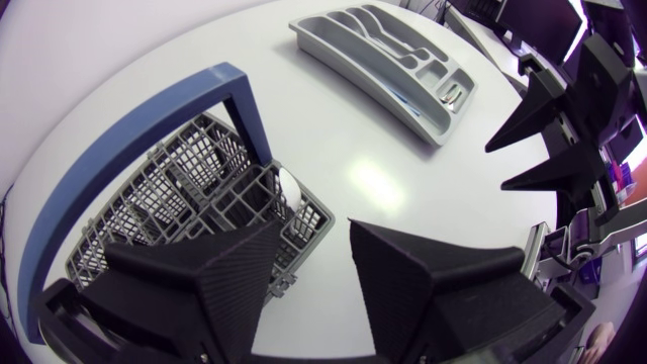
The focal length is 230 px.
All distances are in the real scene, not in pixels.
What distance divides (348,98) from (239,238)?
1.138 feet

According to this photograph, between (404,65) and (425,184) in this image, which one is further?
(404,65)

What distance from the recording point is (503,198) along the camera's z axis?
31.6 centimetres

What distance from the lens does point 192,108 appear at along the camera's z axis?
0.249 feet

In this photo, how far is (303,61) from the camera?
1.358ft

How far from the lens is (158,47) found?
43.3 centimetres

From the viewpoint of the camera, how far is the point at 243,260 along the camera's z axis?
0.202 ft

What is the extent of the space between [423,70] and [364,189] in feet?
0.937

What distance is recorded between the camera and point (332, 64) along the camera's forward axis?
0.394m

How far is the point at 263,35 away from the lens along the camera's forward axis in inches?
17.78

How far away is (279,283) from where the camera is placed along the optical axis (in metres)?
0.133

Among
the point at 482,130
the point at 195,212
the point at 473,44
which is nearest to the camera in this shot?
the point at 195,212

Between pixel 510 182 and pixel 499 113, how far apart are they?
1.600ft

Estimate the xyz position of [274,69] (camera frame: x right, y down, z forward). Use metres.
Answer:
(-0.073, -0.177, 0.395)

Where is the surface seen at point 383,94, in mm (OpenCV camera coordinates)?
(109, -110, 335)

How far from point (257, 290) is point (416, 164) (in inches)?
12.26

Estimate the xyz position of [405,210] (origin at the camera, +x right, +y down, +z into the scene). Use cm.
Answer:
(12.5, 6.2, 28.9)

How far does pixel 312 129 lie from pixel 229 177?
0.195 m

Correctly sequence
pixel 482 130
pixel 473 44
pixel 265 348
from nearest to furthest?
1. pixel 265 348
2. pixel 482 130
3. pixel 473 44

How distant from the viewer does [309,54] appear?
0.426 m

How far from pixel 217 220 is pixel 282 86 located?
0.286m

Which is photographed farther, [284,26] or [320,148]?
[284,26]
